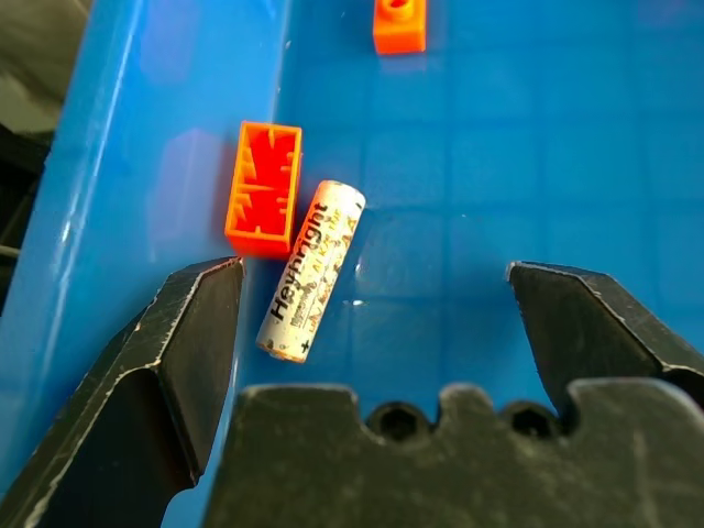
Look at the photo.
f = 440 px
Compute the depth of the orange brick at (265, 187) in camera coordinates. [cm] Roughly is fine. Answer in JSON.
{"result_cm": 11}
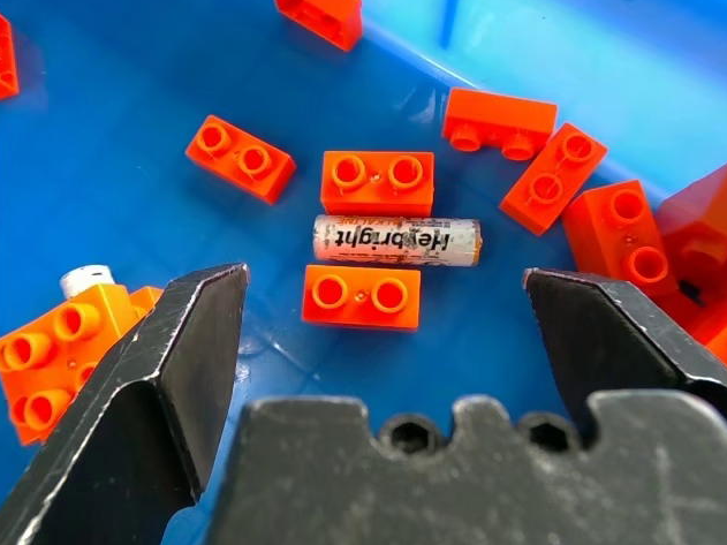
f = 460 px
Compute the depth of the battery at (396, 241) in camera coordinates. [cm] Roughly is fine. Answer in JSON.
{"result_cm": 13}
